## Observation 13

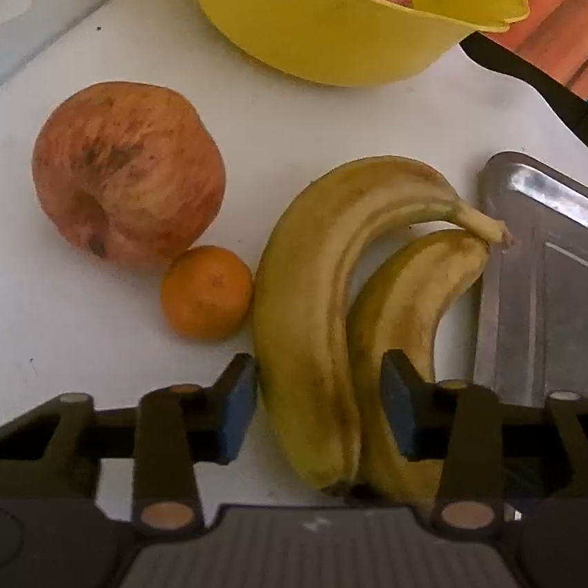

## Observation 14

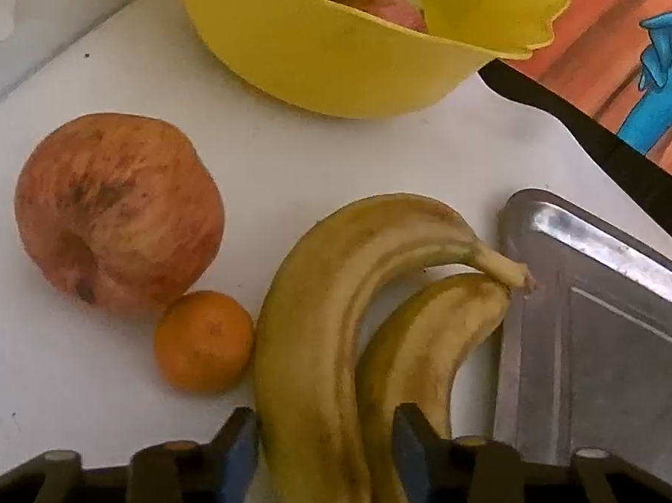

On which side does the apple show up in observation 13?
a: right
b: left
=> b
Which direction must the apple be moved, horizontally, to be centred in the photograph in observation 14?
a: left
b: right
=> b
